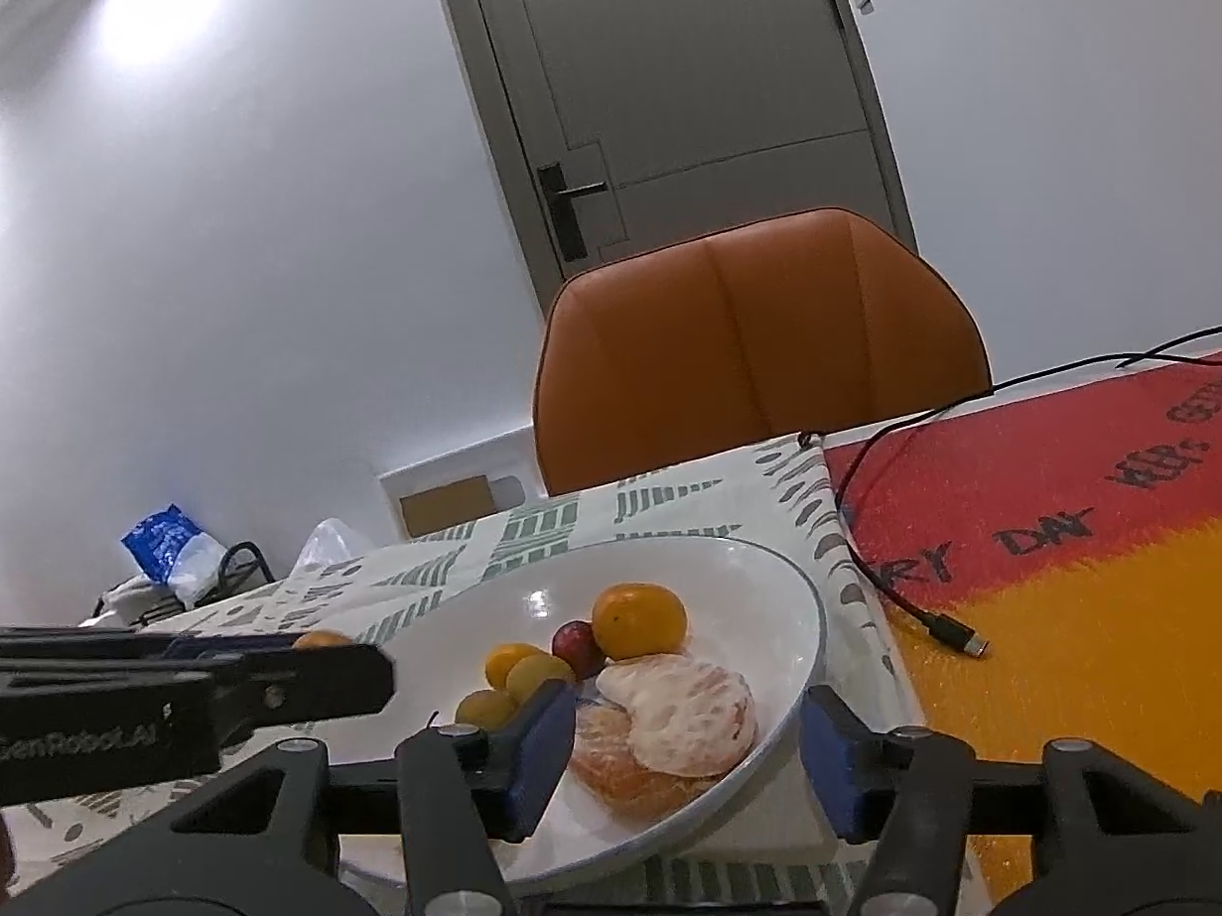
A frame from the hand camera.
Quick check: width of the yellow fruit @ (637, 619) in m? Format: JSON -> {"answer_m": 0.038}
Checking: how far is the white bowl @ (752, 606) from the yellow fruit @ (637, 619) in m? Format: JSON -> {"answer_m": 0.045}
